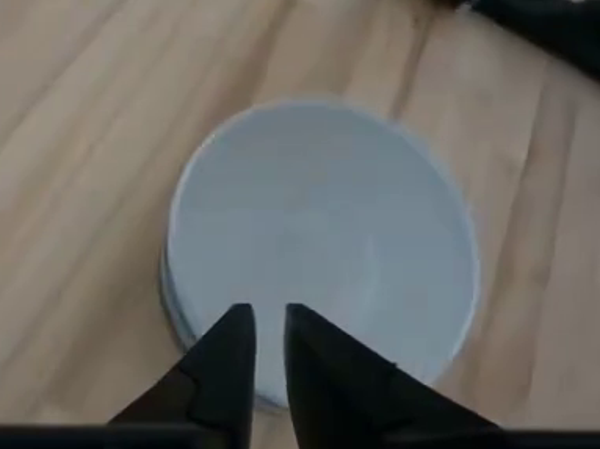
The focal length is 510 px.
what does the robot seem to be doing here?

reaching for something round and pale

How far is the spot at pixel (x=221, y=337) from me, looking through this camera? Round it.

8 centimeters

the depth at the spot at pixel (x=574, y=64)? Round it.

60 centimeters

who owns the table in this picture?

i can't tell who owns it from a photo.

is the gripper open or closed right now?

it's slightly open, with a narrow gap between the fingertips.

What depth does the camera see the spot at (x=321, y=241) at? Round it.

27 centimeters

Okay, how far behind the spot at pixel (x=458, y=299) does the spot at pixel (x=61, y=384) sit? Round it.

4 centimeters

